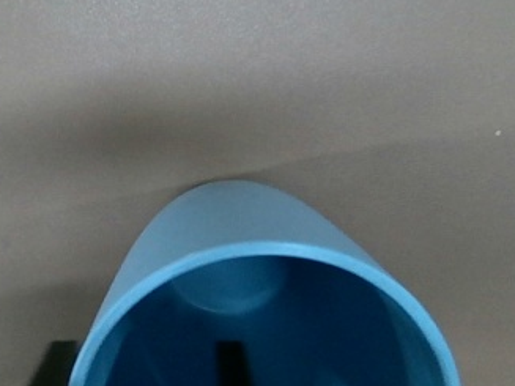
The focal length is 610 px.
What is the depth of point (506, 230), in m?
0.219
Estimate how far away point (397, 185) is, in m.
0.216
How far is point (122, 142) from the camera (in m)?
0.213
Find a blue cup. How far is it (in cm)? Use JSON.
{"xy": [323, 363], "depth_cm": 17.5}
